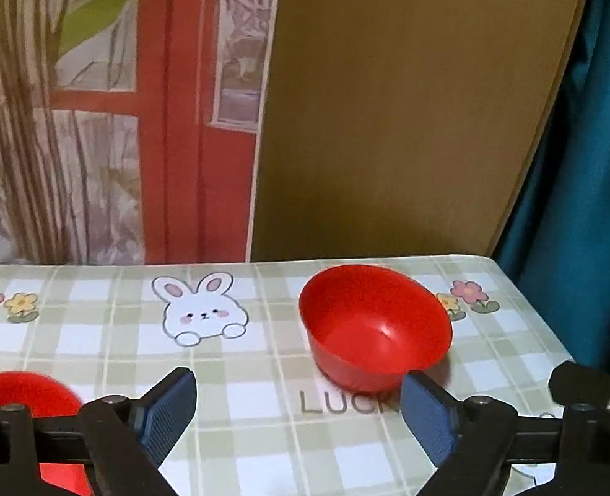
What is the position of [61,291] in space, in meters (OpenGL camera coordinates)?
(-0.198, -0.034, -0.344)

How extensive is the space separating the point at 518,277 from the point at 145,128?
441mm

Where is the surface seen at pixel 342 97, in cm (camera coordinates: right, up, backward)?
(3.1, 12.6, -37.5)

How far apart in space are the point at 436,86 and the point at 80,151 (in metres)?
0.309

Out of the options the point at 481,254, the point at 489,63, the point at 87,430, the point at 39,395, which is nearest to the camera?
the point at 87,430

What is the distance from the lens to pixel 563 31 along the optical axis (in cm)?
37.7

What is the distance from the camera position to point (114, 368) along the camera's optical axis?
0.959 feet

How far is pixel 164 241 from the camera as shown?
0.413 metres

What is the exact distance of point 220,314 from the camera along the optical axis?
35.5 centimetres

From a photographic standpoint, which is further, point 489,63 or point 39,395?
point 489,63

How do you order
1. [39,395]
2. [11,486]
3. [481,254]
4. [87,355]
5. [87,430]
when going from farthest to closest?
[481,254] > [87,355] > [39,395] > [87,430] > [11,486]

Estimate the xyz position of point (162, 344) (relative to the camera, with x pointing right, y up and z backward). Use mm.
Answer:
(-102, -69, -320)

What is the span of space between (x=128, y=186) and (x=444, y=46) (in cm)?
29.7

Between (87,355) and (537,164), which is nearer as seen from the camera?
(87,355)

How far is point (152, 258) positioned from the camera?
42.0 cm

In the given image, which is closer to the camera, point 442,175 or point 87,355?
point 87,355

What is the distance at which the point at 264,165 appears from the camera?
40.0 cm

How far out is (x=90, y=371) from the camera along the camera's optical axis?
0.285 m

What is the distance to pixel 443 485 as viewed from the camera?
0.065 metres

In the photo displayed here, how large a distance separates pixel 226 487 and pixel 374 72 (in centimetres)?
32.7

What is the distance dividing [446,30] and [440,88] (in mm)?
55

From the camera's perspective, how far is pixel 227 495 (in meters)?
0.235

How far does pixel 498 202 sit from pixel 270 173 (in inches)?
10.03
